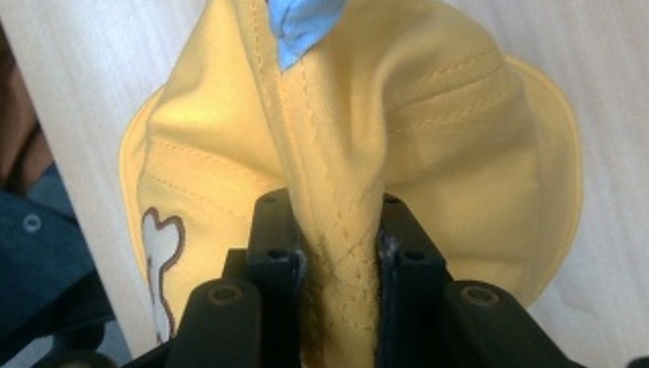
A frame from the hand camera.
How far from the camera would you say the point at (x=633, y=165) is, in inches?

9.7in.

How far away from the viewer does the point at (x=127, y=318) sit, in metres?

0.250m.

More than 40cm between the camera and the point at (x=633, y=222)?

No.

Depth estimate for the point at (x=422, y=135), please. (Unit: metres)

0.121m.

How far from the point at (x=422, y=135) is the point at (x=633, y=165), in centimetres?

18.4cm.

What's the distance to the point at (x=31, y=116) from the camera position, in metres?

0.294m.

